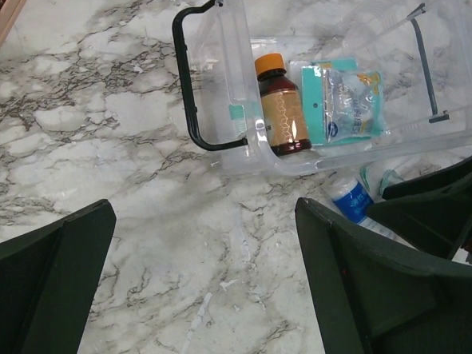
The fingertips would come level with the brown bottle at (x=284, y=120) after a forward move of 14 cm.
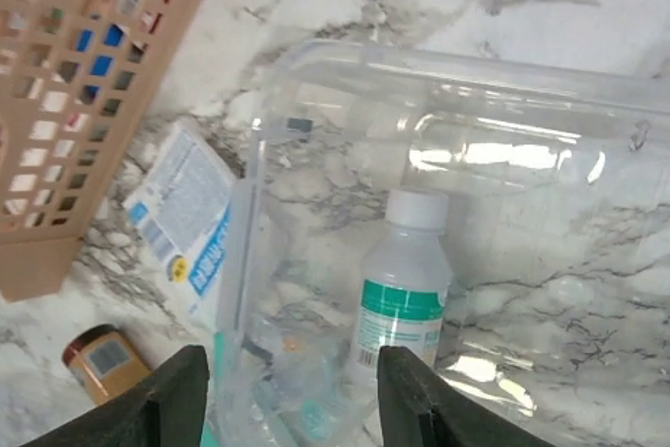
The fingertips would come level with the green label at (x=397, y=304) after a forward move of 8 cm.
